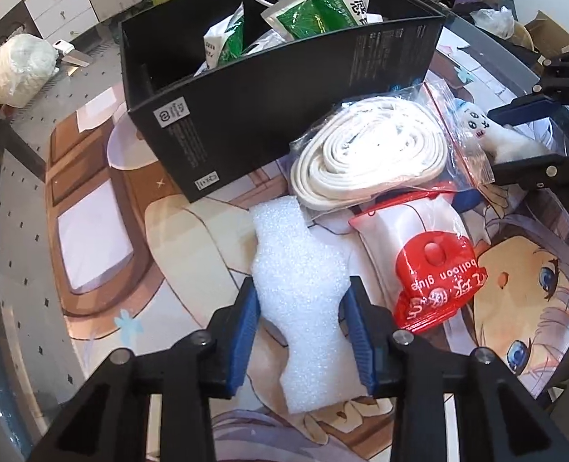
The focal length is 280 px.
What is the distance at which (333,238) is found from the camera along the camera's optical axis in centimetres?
13.8

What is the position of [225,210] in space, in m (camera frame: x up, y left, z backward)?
(0.011, 0.032, -0.147)

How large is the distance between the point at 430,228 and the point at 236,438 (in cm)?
13.5

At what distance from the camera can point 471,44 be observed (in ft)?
0.69

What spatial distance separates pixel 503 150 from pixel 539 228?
63 millimetres

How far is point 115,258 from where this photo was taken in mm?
140

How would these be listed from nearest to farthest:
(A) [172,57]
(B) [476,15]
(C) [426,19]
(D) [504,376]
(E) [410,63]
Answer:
(D) [504,376]
(C) [426,19]
(E) [410,63]
(A) [172,57]
(B) [476,15]

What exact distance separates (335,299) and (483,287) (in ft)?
0.29

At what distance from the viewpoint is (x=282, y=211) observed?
0.12 meters

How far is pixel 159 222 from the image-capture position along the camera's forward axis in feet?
0.48

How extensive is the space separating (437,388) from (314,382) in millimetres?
58

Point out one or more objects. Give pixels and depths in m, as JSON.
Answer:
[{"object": "red-and-white balloon-glue pouch", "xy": [429, 269], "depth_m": 0.106}, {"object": "coiled white strap", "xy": [372, 153], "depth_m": 0.128}, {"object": "black box", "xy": [286, 92], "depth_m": 0.114}]

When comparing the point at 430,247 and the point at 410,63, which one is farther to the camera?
the point at 410,63

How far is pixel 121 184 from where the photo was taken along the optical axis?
0.16m

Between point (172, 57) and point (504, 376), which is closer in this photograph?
point (504, 376)

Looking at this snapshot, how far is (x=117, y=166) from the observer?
0.16m

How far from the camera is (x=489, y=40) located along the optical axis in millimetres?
221

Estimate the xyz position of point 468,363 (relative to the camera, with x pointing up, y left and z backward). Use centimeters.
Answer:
(-4.0, -5.2, -6.1)
